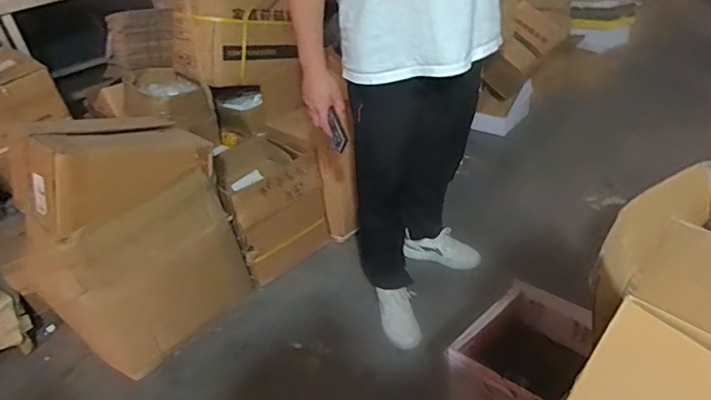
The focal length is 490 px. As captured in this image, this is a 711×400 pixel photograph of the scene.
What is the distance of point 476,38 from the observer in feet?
3.624

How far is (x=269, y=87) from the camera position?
1.822 meters

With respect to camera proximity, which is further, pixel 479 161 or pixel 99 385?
pixel 479 161

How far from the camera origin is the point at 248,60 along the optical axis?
173.2 cm

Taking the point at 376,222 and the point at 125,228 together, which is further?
the point at 376,222

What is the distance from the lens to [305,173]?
163.9 centimetres

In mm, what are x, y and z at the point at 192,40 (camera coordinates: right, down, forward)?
(-562, -548, 1685)

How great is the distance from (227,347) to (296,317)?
0.233 m

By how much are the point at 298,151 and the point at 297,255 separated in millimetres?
379

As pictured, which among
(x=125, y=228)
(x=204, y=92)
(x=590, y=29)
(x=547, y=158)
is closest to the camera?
(x=125, y=228)

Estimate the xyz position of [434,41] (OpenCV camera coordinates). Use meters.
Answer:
(0.171, -0.341, 1.054)

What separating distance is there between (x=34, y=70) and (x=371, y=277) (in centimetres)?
139.7

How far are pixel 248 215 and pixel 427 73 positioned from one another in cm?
76.7

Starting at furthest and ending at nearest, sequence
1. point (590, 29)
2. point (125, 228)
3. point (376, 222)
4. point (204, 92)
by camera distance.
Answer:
point (590, 29)
point (204, 92)
point (376, 222)
point (125, 228)

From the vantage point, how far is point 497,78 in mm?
2342

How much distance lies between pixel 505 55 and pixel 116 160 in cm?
178.6

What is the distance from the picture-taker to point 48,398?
1.482m

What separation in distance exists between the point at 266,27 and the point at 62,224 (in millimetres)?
933

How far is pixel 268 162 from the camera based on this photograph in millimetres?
1865

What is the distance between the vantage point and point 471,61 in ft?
3.667

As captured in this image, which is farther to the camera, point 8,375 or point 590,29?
point 590,29

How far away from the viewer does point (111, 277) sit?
1316 millimetres

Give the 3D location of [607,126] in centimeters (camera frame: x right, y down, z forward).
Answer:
(105.9, -30.7, 205.6)
